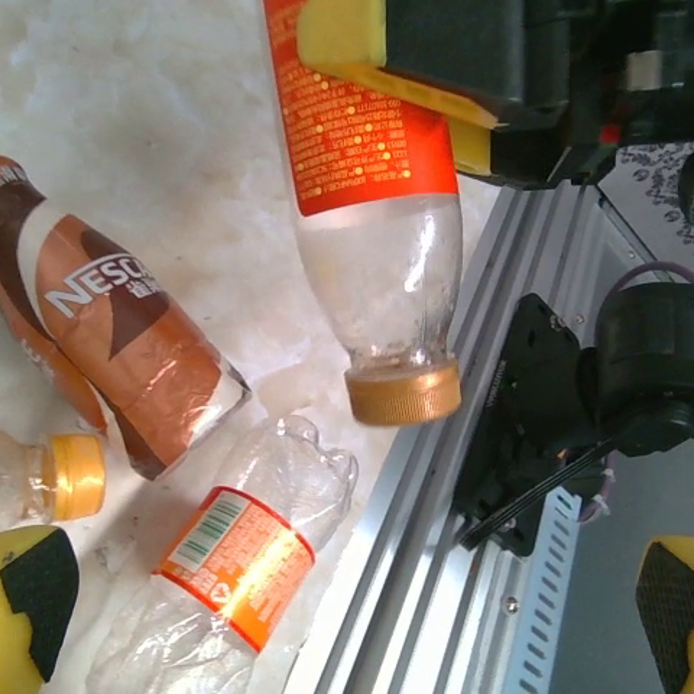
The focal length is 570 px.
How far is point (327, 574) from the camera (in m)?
0.290
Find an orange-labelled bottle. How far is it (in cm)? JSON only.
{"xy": [362, 130], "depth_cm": 16.7}
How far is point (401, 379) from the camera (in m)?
0.189
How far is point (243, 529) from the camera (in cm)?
21.3
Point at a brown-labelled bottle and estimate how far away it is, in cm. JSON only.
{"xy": [101, 311], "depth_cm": 20.2}
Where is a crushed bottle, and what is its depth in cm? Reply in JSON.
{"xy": [224, 557], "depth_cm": 20.6}
